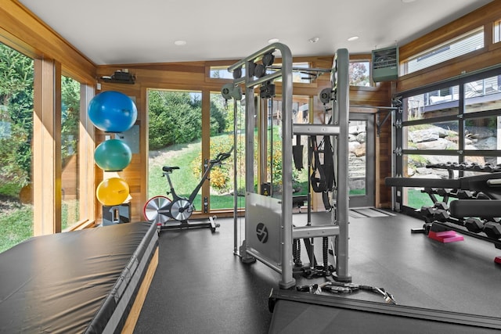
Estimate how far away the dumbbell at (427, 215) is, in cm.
381.6
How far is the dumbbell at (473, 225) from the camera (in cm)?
318.4
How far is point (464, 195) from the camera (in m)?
3.510
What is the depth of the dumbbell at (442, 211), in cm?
371.2
